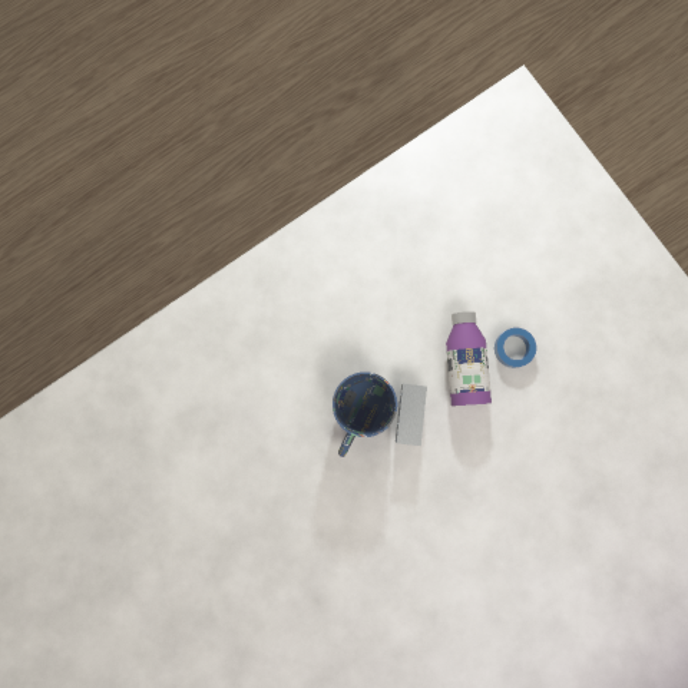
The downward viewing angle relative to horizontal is 83 deg.
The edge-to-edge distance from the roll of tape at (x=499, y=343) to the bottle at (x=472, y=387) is 1.4 cm.
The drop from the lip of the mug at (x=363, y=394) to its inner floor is 7.6 cm.
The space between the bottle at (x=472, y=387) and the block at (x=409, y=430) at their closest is 2.9 cm.
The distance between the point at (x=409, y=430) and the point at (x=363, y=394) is 8.1 cm.
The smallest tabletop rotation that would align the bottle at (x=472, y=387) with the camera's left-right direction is 86 deg.
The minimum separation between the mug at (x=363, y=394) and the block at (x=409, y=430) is 0.5 cm.
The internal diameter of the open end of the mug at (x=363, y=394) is 6.8 cm.
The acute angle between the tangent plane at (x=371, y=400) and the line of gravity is 90 deg.
